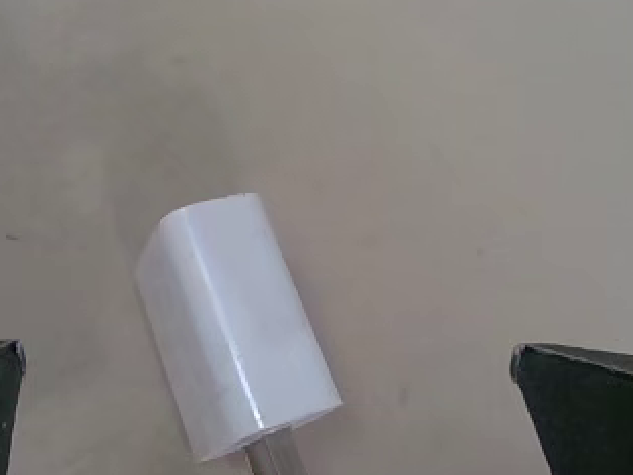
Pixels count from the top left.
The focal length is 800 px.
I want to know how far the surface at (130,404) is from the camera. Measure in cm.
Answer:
16.9 centimeters
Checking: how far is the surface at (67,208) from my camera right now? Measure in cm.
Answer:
18.1 centimeters
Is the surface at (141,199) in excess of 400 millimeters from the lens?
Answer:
no
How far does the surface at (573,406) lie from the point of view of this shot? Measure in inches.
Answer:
3.7 inches
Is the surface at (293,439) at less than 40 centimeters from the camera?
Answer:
yes
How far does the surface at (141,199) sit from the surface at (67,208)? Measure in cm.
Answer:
1.8 centimeters
